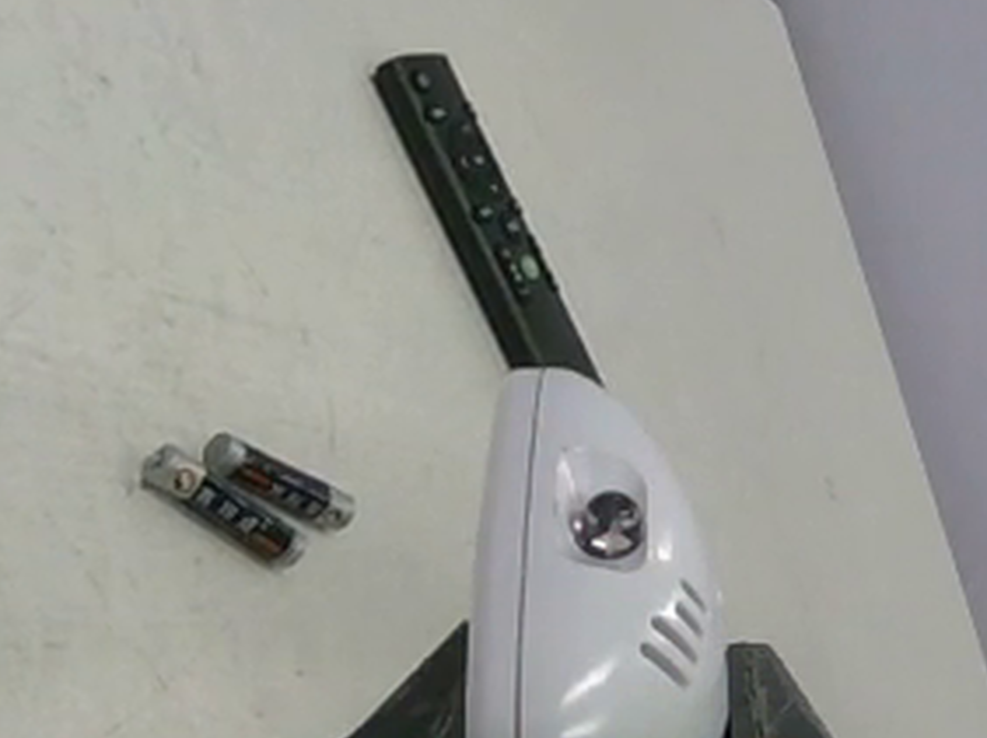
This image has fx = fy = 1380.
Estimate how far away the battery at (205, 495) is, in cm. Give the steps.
Physical size ≈ 4.2 cm
Edge pixels: (147, 457), (295, 556)
Size in the image = √((295 - 147)² + (556 - 457)²) = 178 px
Depth = focal length × physical size / size in the image = 1380 × 4.2 / 178 = 32.6 cm
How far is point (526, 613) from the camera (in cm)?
10.5
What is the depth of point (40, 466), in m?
0.28
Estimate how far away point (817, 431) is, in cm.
71.9
